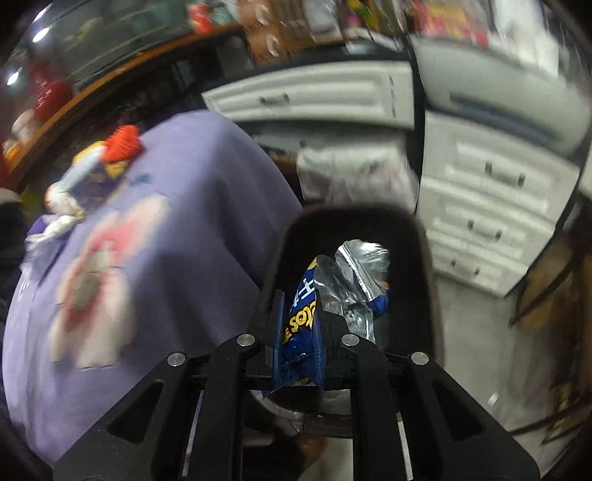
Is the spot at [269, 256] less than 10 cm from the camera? No.
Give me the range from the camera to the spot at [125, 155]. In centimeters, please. About 26.6 cm.
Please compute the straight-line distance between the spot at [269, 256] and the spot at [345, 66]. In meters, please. Looks like 0.449 m.
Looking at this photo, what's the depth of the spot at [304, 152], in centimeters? Maybe 69.3 cm.
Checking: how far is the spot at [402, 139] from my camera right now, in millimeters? The camera is 518 mm from the spot at [402, 139].
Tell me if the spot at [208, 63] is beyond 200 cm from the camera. No.
